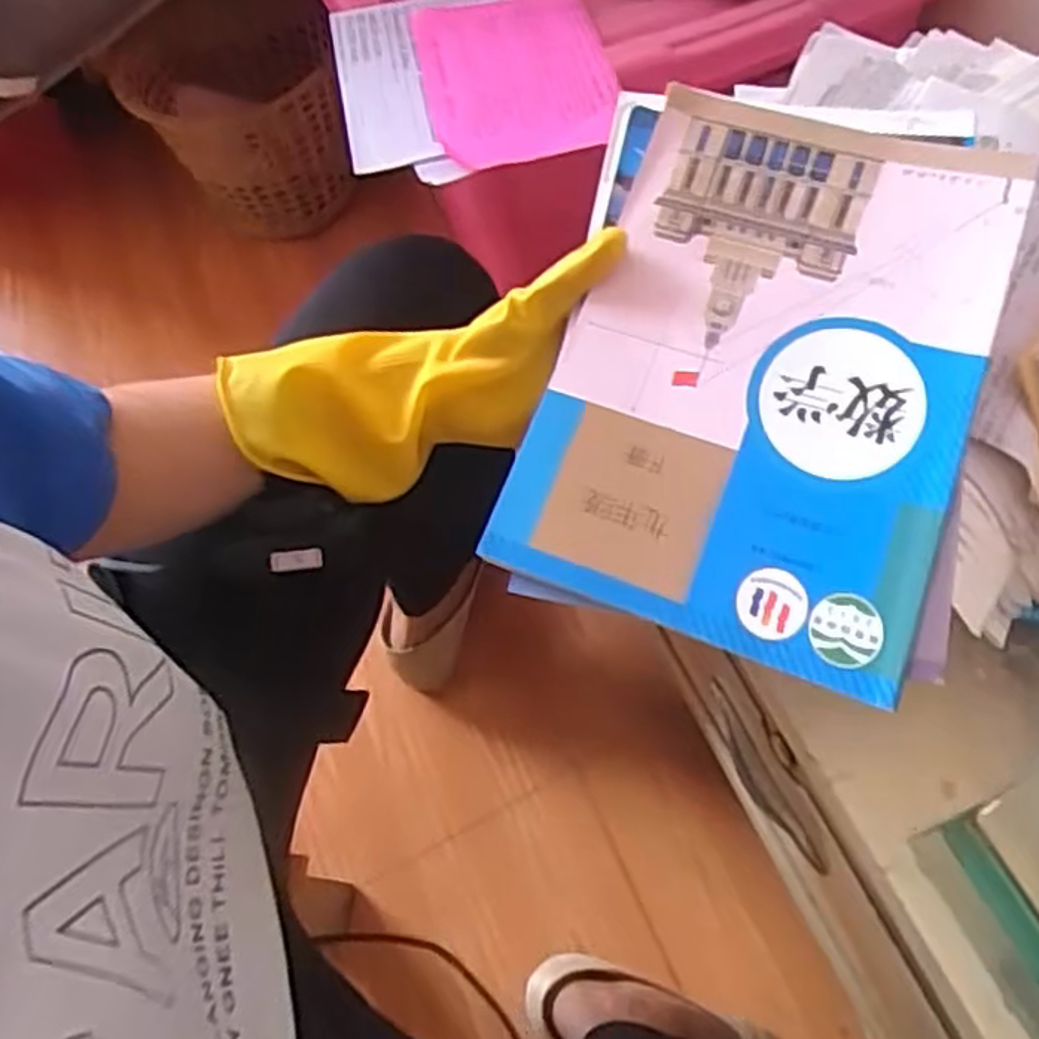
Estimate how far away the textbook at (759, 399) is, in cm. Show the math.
Endpoints: (860, 128), (688, 638)
Physical size ~ 24.7 cm
Apparent size = sqrt((860 - 688)**2 + (638 - 128)**2) = 538 px
Focal length ~ 890 px
Distance = focal length * physical size / apparent size = 890 * 24.7 / 538 = 40.9 cm
